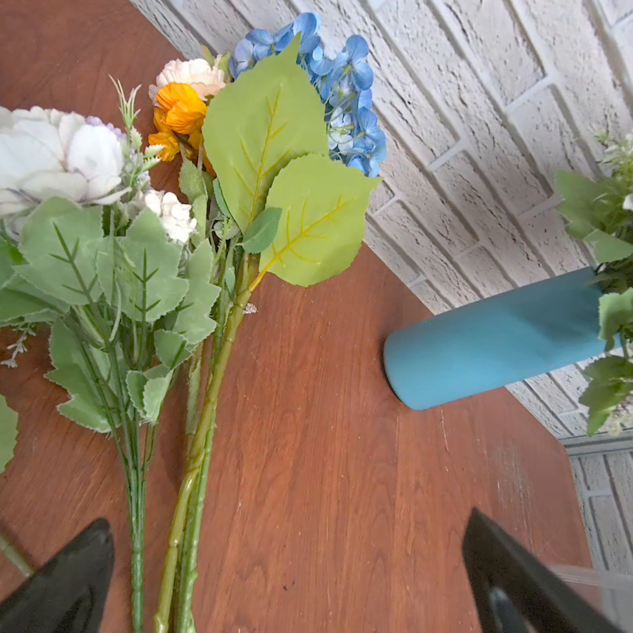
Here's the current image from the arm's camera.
Operator: If the camera pans steadily, which direction, left or right, makes the blue vase drop out of view soonest?
Robot: left
Operator: If the gripper was sweeping rightward in the camera view to line up with the blue vase and stopped now, which describes its error, stopped short or overshot?
Robot: stopped short
